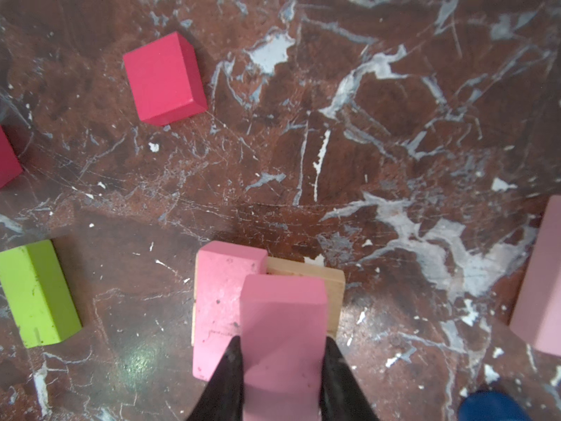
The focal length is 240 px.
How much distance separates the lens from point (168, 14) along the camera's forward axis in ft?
0.399

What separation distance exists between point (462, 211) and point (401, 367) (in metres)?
0.081

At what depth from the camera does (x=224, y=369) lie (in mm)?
74

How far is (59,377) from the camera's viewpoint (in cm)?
17.1

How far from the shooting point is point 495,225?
0.108m

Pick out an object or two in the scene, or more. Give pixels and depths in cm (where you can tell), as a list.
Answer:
- pink bar [283, 313]: 7.7 cm
- tan bars [332, 288]

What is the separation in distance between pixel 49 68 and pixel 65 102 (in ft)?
0.065

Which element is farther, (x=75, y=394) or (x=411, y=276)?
(x=75, y=394)

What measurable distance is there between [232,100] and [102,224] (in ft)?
0.353

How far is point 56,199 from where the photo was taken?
5.89 inches

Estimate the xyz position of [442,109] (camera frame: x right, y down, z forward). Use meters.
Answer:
(0.072, -0.042, 0.106)

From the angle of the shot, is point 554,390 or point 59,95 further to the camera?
point 59,95

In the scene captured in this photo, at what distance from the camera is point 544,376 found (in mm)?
113

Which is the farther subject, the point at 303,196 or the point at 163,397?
the point at 163,397

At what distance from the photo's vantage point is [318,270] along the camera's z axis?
4.57 inches

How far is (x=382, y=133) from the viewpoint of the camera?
4.39 inches

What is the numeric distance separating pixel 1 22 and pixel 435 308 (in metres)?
0.285

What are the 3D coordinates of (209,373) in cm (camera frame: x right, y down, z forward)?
(-3.3, 7.2, 11.1)
